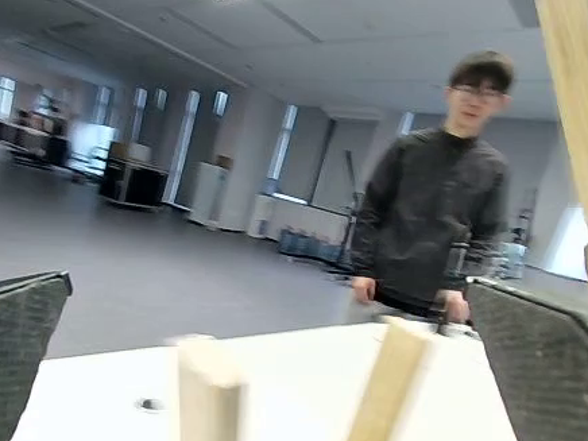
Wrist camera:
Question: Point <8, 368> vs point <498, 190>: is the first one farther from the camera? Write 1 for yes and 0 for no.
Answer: 0

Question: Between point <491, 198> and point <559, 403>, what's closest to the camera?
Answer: point <559, 403>

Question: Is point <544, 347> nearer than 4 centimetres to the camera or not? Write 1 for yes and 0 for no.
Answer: 0

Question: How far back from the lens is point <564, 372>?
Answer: 7.1 centimetres

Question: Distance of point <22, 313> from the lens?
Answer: 7.6 centimetres

